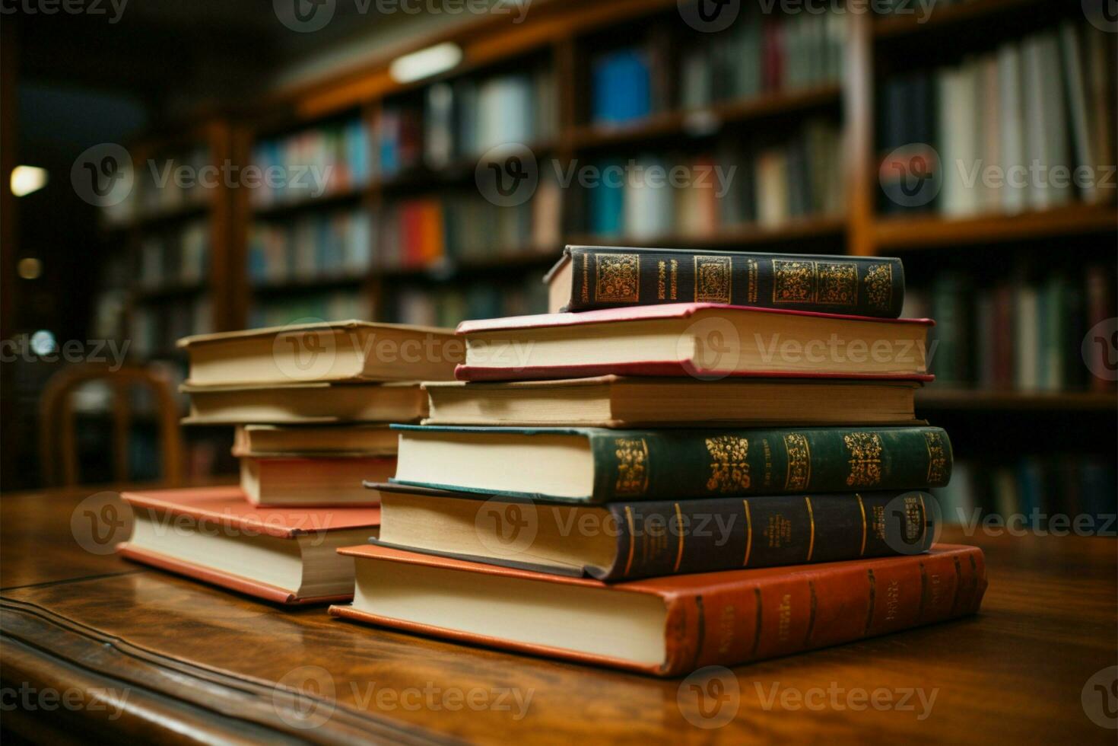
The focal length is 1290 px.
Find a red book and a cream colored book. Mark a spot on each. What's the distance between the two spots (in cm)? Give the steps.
Red book: at (665, 607), depth ~ 48.9 cm
Cream colored book: at (671, 403), depth ~ 54.6 cm
Difference in the image plane ~ 7.6 cm
Depth difference = 54.6 - 48.9 = 5.7 cm
Distance = sqrt(difference in the image plane**2 + depth difference**2) = sqrt(7.6**2 + 5.7**2) = 9.5 cm
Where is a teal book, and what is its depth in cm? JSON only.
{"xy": [670, 461], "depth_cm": 52.9}
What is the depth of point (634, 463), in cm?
51.9
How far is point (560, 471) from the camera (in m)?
0.537
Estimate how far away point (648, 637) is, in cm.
49.8
